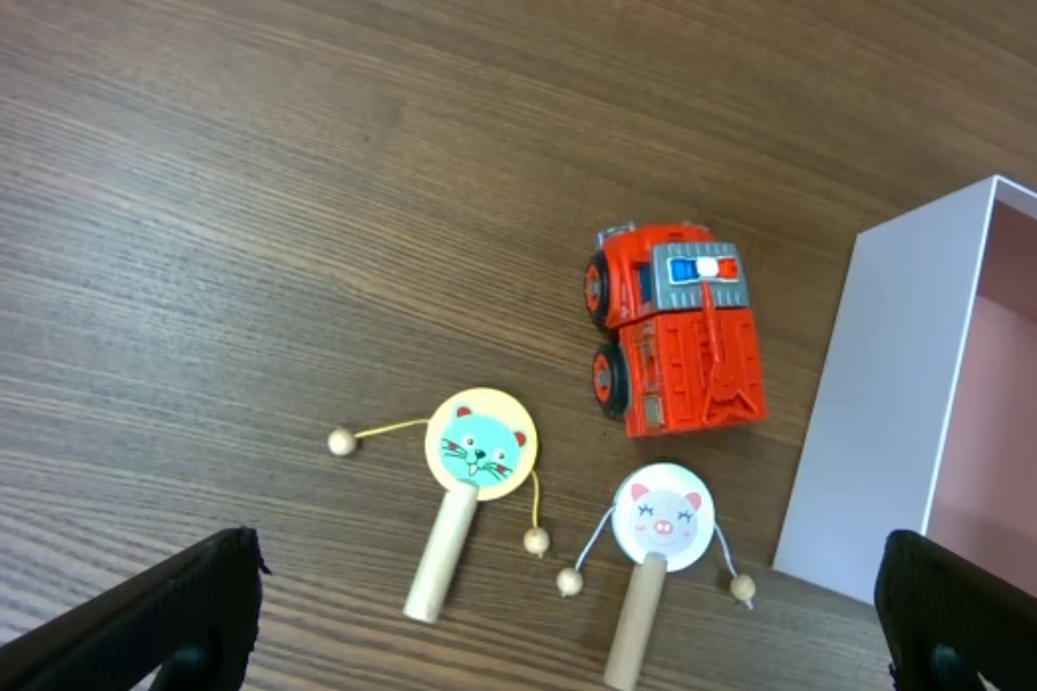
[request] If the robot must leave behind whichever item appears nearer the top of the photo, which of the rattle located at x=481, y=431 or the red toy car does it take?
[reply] the rattle
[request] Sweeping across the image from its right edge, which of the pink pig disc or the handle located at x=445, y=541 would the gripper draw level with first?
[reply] the pink pig disc
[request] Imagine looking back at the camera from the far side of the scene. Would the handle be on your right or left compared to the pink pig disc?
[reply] right
